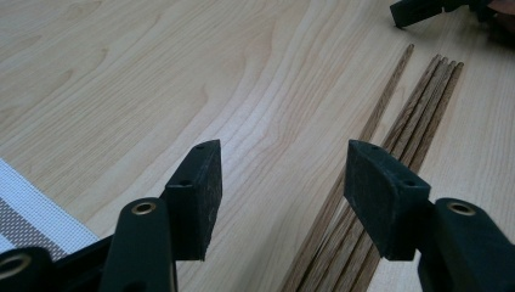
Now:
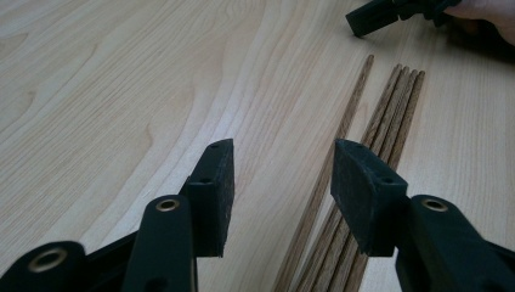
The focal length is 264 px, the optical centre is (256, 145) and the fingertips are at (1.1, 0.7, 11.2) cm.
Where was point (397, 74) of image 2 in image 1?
[436, 63]
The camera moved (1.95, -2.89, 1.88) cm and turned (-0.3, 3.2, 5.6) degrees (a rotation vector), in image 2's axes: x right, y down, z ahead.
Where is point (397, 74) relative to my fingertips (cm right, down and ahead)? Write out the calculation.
Match in image 1: (436, 63)
Lens distortion: small
Without the rotation = (436, 63) rotated by (0.3, -3.2, -5.6) degrees = (407, 48)
Shift in y = 48 - 74 = -26 px
Pixels from centre = 48 - 145 = -97 px
Depth = (focal length * move down - pixels from centre * move ahead) / shift = (264 * (-2.89) - (-97) * 1.88) / (-26) = (-762.96 - (-182.36)) / (-26) = -580.6 / (-26) = 22.3 cm
Right of the camera ≈ 12.1 cm
Down from the camera ≈ -6.0 cm
From the fingertips = (right, down, depth) - fingertips = (12.1, -6.0, 22.3) - (1.1, 0.7, 11.2) = (11.0, -6.7, 11.1) cm
Between the fingers? no
